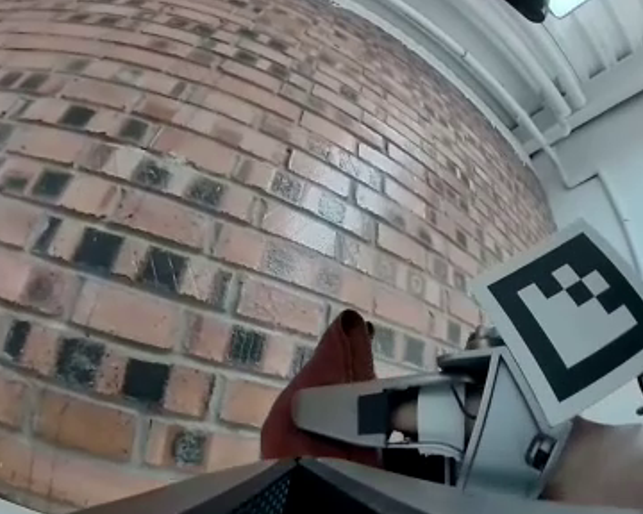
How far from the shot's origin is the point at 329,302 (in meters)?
0.366

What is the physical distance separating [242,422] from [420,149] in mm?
716

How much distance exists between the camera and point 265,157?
16.31 inches

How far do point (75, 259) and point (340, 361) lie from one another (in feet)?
0.965

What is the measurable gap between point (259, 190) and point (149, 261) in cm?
18.1

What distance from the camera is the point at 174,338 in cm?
24.9

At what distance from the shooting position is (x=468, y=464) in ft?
0.237

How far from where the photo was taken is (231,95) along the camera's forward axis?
0.441 m

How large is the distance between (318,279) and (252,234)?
107 millimetres

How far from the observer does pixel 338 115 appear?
0.561 m

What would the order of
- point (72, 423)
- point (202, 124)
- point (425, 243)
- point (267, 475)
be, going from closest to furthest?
point (267, 475) < point (72, 423) < point (202, 124) < point (425, 243)

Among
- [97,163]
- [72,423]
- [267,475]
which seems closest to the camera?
[267,475]

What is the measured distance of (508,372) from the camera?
8.2 cm

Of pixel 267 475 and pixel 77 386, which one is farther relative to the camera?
pixel 77 386

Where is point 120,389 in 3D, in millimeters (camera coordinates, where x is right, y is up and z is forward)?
(-200, -121, 200)

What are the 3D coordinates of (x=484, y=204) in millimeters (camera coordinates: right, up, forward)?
(488, 177, 786)

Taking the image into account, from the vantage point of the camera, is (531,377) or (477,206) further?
(477,206)

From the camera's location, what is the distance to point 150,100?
1.187 ft

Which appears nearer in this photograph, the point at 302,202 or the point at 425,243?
the point at 302,202

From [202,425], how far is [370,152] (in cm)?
55.6

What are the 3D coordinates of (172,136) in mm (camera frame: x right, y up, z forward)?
(-202, 181, 352)

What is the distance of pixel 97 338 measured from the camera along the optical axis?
21.0 centimetres

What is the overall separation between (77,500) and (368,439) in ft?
0.962
